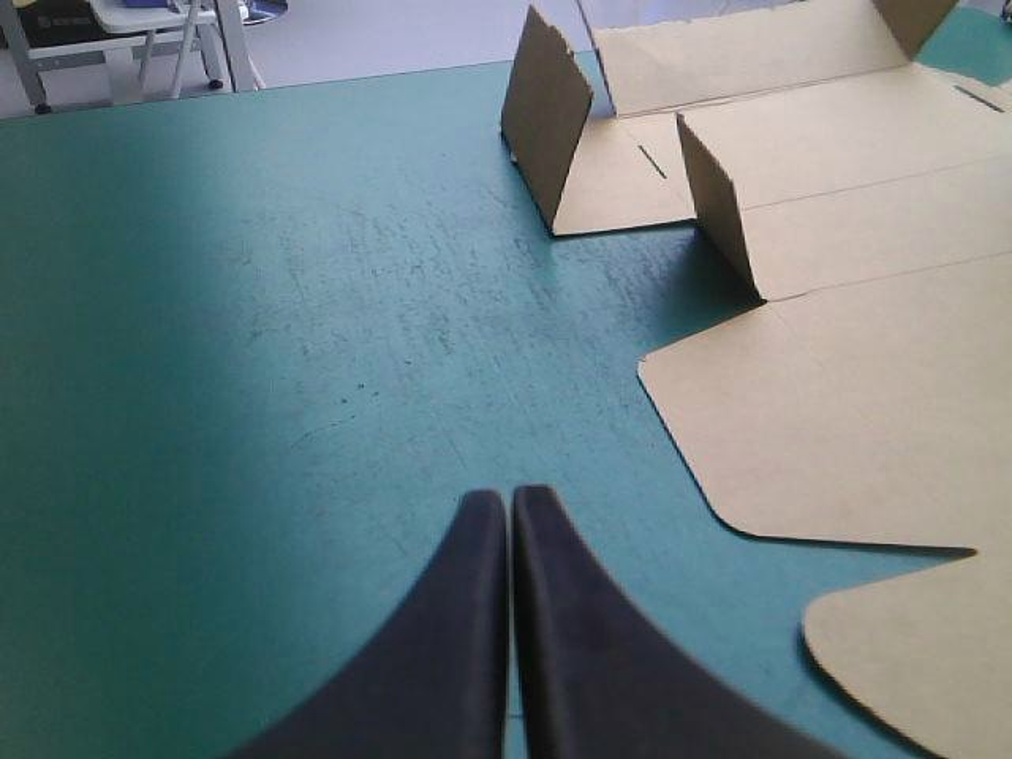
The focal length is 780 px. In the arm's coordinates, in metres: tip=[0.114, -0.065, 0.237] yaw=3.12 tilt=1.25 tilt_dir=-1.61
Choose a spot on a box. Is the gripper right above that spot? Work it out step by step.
Box: at (854, 381)
Spot straight below the gripper: below the picture
Offset right in the picture ≈ 0.196 m
Offset up in the picture ≈ 0.232 m
Picture right, in the arm's axes = (cos(yaw), sin(yaw)) = (cos(3.12), sin(3.12)) = (-1.000, 0.022)
Picture up, in the arm's axes = (-sin(yaw), cos(yaw)) = (-0.022, -1.000)
Move = offset right × picture right + offset up × picture up = 0.196 × (-1.000, 0.022) + 0.232 × (-0.022, -1.000) = (-0.201, -0.228) m
Target = tip + move = (0.114, -0.065) + (-0.201, -0.228) = (-0.087, -0.293) m
Distance to move = √((-0.201)² + (-0.228)²) = 0.304 m
Lined up (within 0.02 m)? 0.304 ≥ 0.02, so no
